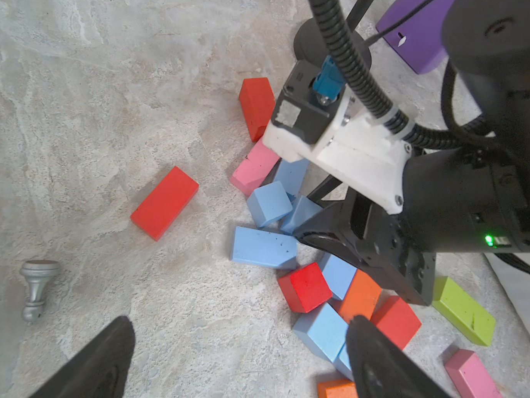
The image puts the light blue block @ x=258, y=247 at a depth of 23 centimetres.
The left/right gap between the gripper fingers and the green brick @ x=454, y=303 measures 21 centimetres right.
The approach depth from the fingertips to the green brick @ x=454, y=303 is about 11 centimetres.
The forward offset of the pink brick @ x=472, y=381 from the gripper's fingertips along the approach axis is 7 centimetres.
